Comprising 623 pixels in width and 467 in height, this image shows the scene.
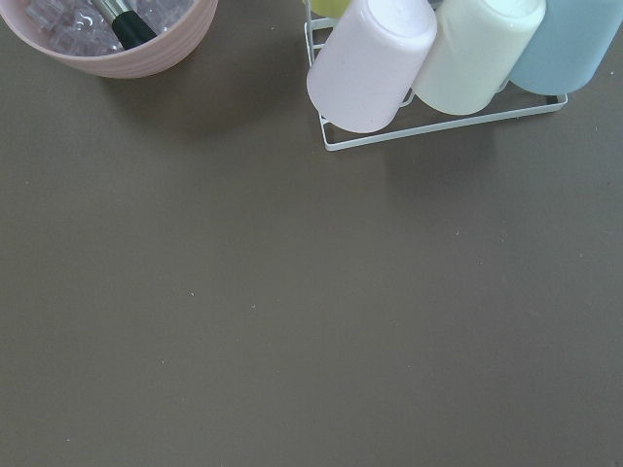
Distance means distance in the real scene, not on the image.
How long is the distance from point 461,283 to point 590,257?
0.382 ft

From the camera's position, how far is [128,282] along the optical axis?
0.420 m

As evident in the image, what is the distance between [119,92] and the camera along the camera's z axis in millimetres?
452

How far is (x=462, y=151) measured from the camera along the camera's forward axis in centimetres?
42.4

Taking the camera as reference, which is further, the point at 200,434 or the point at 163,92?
the point at 163,92

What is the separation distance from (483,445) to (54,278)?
0.411m

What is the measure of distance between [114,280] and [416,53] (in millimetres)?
324

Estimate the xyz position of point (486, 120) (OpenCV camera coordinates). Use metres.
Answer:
(0.163, -0.109, 0.424)

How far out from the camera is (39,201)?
438 mm

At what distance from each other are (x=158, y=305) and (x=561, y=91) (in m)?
0.377

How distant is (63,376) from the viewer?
0.409 m

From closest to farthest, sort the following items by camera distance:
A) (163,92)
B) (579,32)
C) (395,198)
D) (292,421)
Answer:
(579,32)
(292,421)
(395,198)
(163,92)

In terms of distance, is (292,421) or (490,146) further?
(490,146)

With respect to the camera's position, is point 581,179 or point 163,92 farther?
point 163,92

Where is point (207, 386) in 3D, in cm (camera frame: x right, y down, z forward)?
(-9.2, 13.3, 40.1)

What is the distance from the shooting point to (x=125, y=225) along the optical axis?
430 mm

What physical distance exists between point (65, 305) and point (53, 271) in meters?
0.034

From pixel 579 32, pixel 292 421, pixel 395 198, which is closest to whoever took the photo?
pixel 579 32

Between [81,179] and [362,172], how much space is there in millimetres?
272

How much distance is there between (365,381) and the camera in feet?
1.294

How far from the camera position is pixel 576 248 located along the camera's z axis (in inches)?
15.89

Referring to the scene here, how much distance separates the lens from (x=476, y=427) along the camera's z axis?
0.383 m

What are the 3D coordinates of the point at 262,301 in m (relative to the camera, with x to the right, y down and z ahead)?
(-0.045, 0.059, 0.411)
